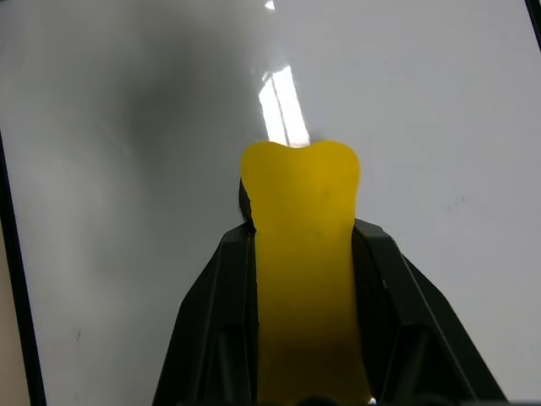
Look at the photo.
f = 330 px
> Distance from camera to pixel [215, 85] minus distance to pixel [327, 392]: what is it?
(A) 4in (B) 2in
(B)
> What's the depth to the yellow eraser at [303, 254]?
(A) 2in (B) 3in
(B)
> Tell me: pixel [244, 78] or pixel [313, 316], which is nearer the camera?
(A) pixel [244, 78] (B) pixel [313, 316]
(B)
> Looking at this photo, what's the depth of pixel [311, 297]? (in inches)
3in
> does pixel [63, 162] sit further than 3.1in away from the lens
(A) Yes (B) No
(A)
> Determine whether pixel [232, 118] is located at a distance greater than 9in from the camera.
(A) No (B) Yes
(A)
